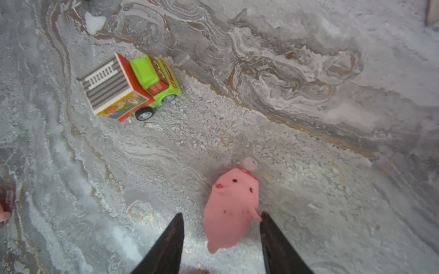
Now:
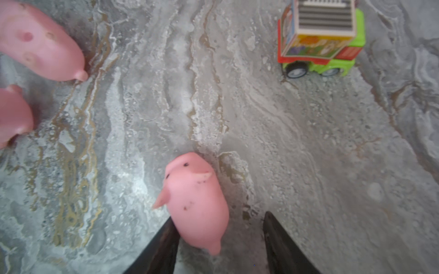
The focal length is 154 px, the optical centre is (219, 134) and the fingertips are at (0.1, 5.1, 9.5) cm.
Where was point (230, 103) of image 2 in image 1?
[116, 166]
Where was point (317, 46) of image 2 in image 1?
[124, 105]
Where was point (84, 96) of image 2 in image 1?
[15, 228]
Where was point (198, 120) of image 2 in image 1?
[100, 194]
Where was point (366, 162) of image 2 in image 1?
[232, 146]
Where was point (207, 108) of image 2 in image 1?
[102, 181]
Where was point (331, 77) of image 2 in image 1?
[177, 98]
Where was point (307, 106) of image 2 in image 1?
[171, 131]
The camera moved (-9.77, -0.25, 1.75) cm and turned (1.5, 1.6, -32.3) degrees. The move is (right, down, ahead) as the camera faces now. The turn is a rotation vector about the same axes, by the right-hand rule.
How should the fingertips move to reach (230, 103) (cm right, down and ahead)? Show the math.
Match in image 1: (116, 166)
Lens distortion: small
Corrected for the turn = (116, 166) rotated by (-1.5, -1.6, 32.3) degrees = (107, 108)
Disparity in x = 107 - 230 = -123 px
Pixels from centre = 107 - 219 = -112 px
Depth = (focal length * move right - pixels from centre * move ahead) / disparity = (154 * (-9.77) - (-112) * 1.75) / (-123) = (-1504.58 - (-196)) / (-123) = -1308.58 / (-123) = 10.6 cm
Right of the camera = (x - centre x) * depth / focal length = (230 - 219) * 10.6 / 154 = 0.8 cm
Down from the camera = (y - centre y) * depth / focal length = (103 - 134) * 10.6 / 154 = -2.1 cm
From the fingertips = (right, down, depth) - fingertips = (0.8, -2.1, 10.6) - (0.1, 5.1, 9.5) = (0.7, -7.2, 1.1) cm
Between the fingers? no
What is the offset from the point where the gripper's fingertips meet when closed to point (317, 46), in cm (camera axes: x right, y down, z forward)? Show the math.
Match in image 1: (124, 105)
Lens distortion: small
Corrected for the turn = (124, 105) rotated by (-1.5, -1.6, 32.3) degrees = (149, 61)
Disparity in x = 149 - 317 = -168 px
Pixels from centre = 149 - 219 = -70 px
Depth = (focal length * move right - pixels from centre * move ahead) / disparity = (154 * (-9.77) - (-70) * 1.75) / (-168) = (-1504.58 - (-122.5)) / (-168) = -1382.08 / (-168) = 8.2 cm
Right of the camera ~ 5.2 cm
Down from the camera ~ -4.4 cm
From the fingertips = (right, down, depth) - fingertips = (5.2, -4.4, 8.2) - (0.1, 5.1, 9.5) = (5.1, -9.5, -1.3) cm
Between the fingers? no
